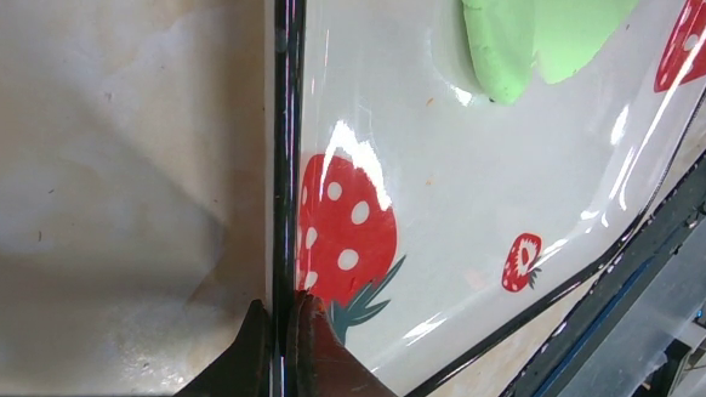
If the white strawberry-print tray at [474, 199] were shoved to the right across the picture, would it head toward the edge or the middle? the edge
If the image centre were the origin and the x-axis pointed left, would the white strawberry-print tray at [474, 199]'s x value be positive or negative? negative
